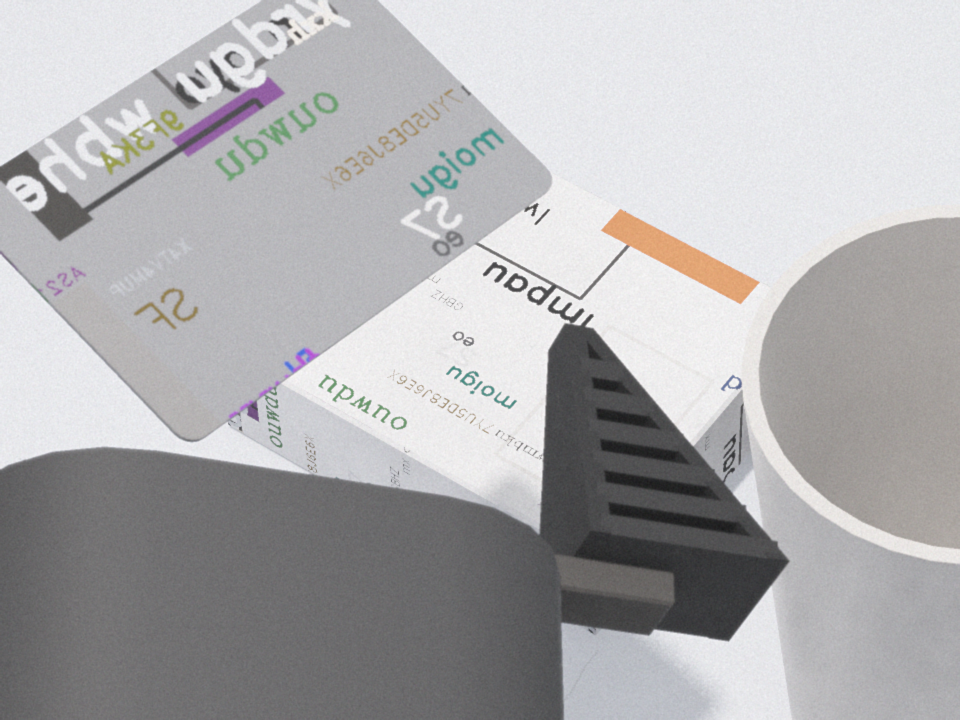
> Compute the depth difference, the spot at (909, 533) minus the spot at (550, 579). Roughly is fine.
about 20cm
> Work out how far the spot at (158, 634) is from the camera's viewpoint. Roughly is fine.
about 55cm
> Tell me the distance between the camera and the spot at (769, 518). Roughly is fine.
about 72cm
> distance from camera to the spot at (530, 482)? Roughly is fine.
about 79cm
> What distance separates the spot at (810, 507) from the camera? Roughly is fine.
about 69cm
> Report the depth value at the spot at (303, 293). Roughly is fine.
about 62cm
